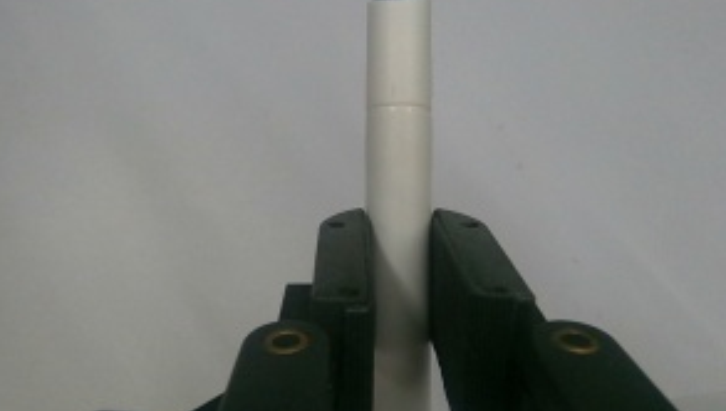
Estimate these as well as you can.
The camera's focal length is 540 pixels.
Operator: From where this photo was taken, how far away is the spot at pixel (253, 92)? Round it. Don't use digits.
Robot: Twenty-three centimetres
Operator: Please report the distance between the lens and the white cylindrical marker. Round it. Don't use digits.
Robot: Nine centimetres
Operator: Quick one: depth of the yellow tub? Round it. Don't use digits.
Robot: No yellow tub in view
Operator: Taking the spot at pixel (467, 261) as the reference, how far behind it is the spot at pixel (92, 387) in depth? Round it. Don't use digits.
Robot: Ten centimetres
